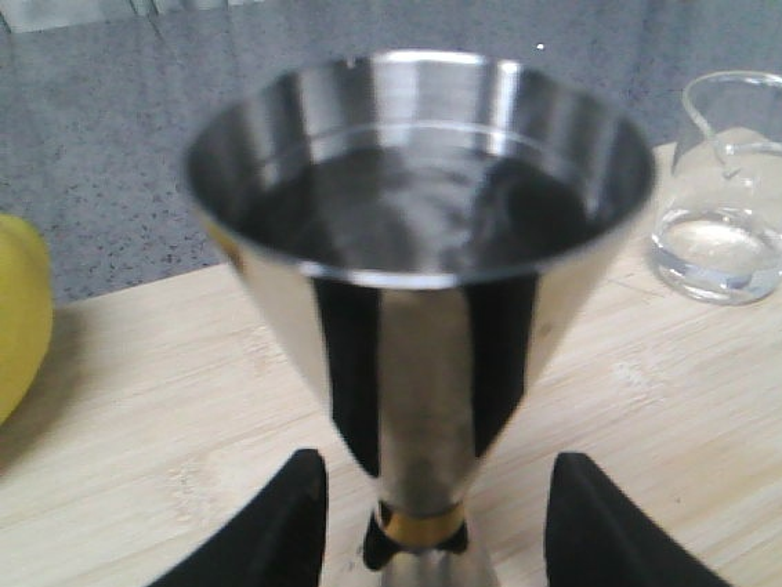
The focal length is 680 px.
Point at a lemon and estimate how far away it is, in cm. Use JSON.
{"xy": [25, 290], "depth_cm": 16.0}
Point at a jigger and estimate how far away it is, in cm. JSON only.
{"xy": [419, 210], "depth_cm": 8.4}
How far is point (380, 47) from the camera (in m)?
0.437
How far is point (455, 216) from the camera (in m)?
0.084
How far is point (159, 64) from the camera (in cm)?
40.7
